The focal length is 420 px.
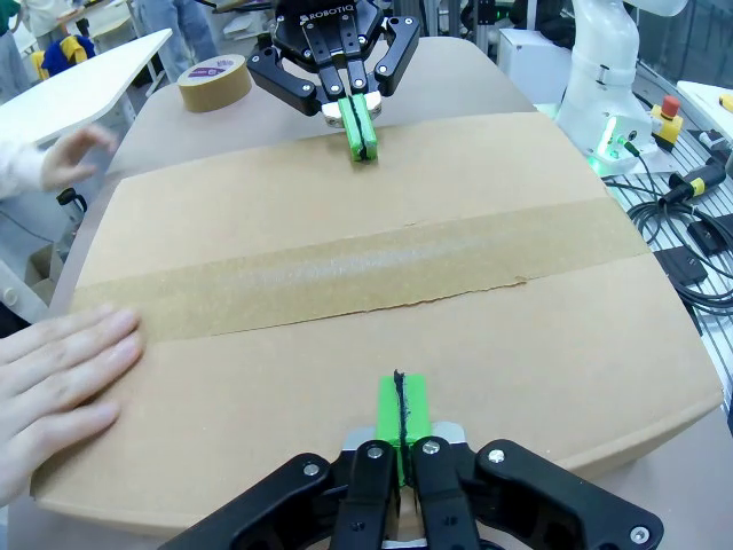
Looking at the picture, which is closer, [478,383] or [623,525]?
[623,525]

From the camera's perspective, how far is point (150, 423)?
164 millimetres

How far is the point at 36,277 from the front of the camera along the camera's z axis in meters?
1.507

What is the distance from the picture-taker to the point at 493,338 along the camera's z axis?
0.177 meters

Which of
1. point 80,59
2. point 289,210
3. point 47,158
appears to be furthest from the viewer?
point 80,59

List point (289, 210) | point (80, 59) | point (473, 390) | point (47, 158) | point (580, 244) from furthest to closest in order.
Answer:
1. point (80, 59)
2. point (47, 158)
3. point (289, 210)
4. point (580, 244)
5. point (473, 390)

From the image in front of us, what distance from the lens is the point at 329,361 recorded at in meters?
0.178

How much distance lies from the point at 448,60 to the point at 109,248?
570 mm

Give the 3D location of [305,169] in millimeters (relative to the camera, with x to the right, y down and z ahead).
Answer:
(-38, -72, 264)

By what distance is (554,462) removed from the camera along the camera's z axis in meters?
0.140

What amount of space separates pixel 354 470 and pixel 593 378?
122 millimetres

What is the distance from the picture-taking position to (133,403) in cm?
17.0

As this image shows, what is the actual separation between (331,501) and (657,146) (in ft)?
2.908

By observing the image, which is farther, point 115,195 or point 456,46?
point 456,46

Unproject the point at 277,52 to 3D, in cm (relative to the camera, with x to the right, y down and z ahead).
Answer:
(-6.0, -15.8, 25.6)

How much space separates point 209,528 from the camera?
0.250 ft

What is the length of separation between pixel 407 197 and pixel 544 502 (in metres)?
0.187

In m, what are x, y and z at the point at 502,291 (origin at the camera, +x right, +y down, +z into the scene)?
(0.067, 0.006, 0.192)

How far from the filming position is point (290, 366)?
178mm

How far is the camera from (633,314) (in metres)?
0.175

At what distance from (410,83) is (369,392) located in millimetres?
508

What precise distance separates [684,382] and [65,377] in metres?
0.296

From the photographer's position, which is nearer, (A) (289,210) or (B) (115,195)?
(A) (289,210)
